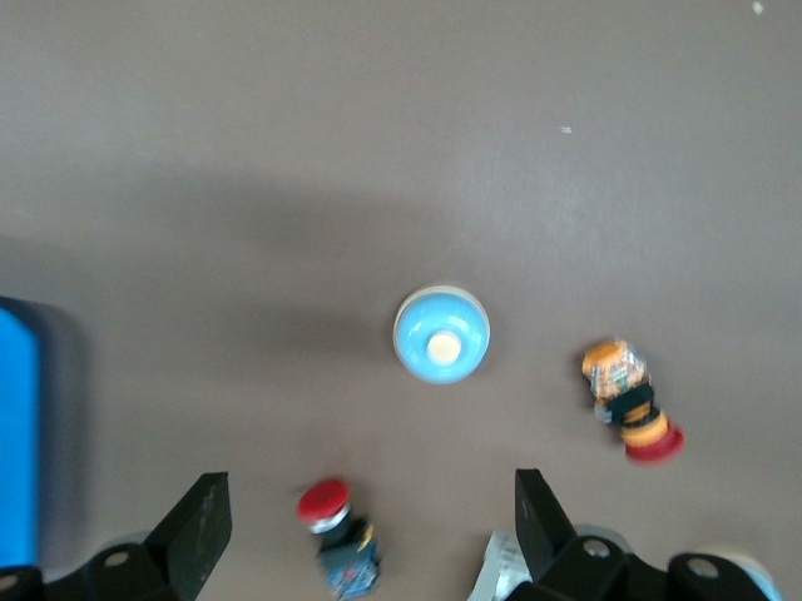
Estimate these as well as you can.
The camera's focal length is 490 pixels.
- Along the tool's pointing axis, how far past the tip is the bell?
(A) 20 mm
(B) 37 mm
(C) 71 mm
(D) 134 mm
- D
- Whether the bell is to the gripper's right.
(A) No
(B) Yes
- B
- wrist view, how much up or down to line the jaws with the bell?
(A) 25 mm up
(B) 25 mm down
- A
